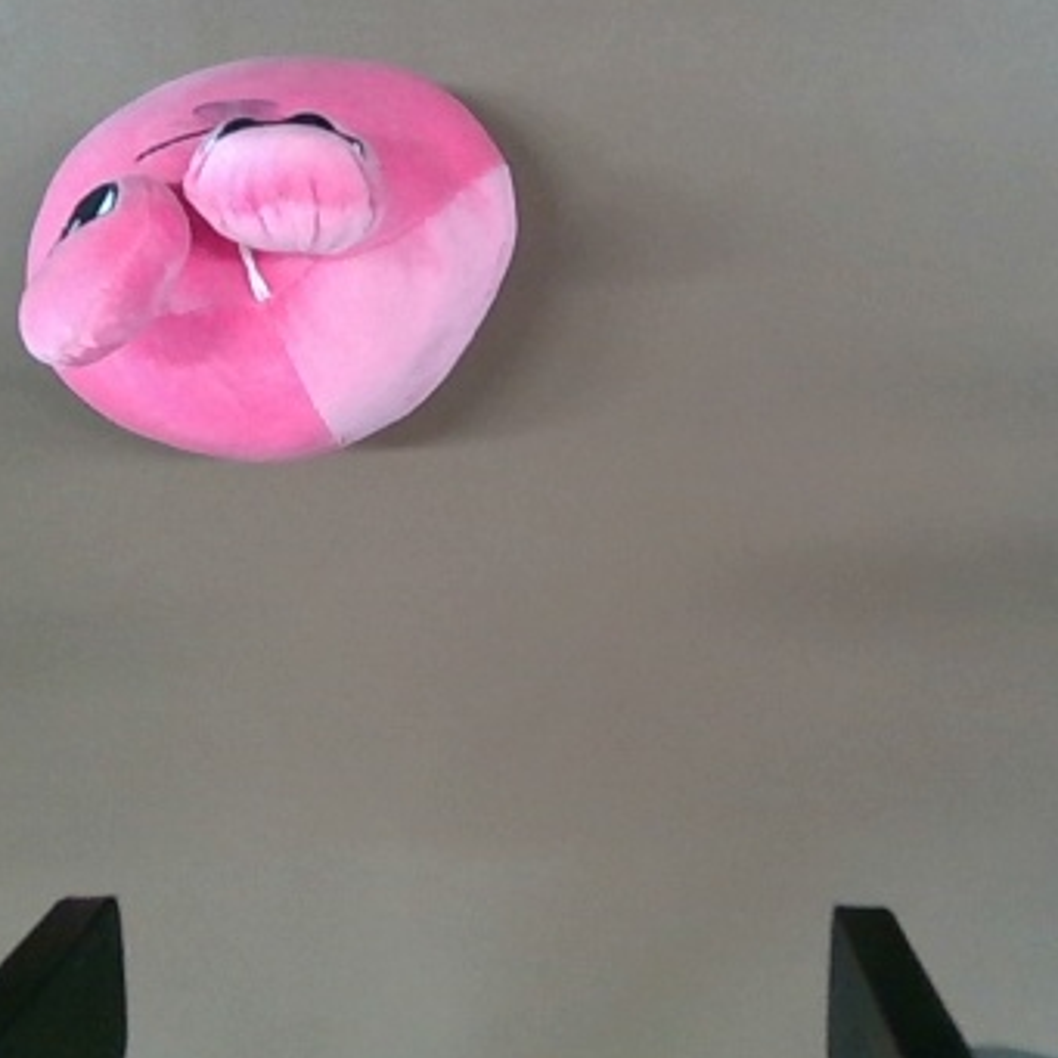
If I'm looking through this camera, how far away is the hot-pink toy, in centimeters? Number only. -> 34.3
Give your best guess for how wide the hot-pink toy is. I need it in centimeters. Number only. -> 16.5
